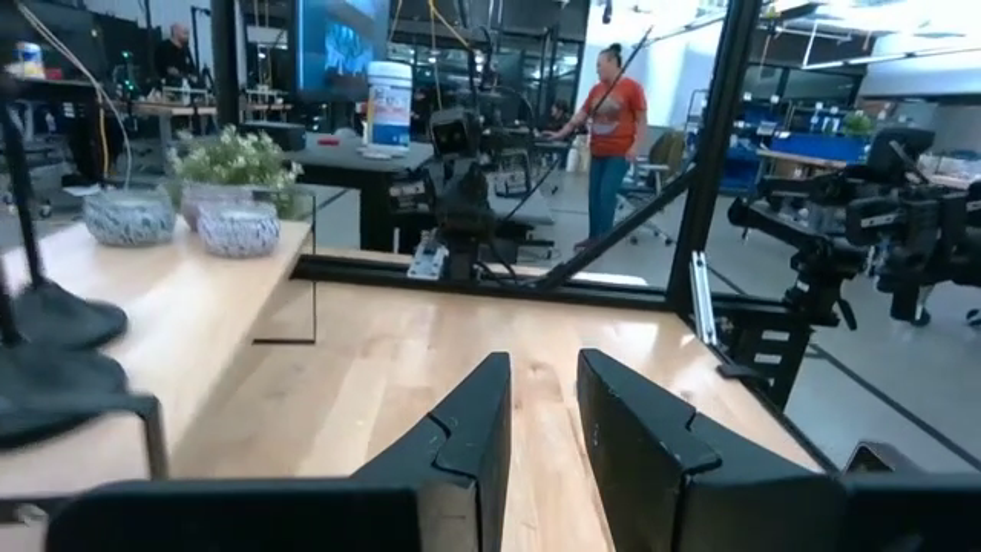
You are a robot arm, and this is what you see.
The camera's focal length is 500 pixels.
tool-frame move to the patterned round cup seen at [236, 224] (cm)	left 22 / down 4 / forward 29
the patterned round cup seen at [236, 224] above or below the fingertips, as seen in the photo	above
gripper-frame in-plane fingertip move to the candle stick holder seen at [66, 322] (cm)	left 23 / down 5
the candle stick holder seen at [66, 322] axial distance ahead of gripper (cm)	13
